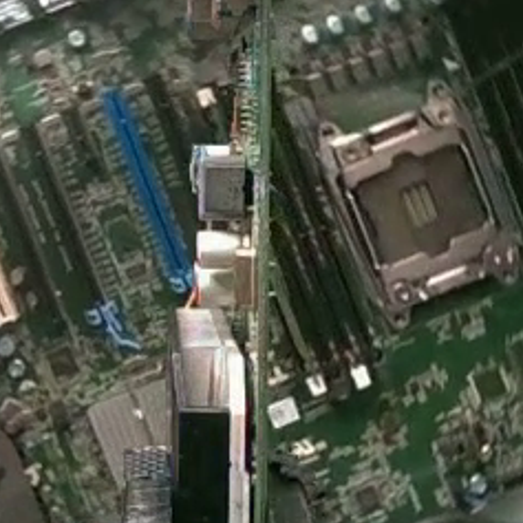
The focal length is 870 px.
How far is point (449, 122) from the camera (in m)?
0.40
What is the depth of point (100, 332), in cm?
40.5
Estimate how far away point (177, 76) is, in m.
0.41
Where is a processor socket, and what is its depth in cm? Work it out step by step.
Position in the image: (411, 199)
Edge pixels: (387, 119), (451, 290)
Span in pixels = sqrt((451 - 387)**2 + (290 - 119)**2) = 183 px
Real span ~ 8.5 cm
Depth = focal length * real span / span in pixels = 870 * 8.5 / 183 = 40.4 cm
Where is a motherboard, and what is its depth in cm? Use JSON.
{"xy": [471, 332], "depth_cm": 40.9}
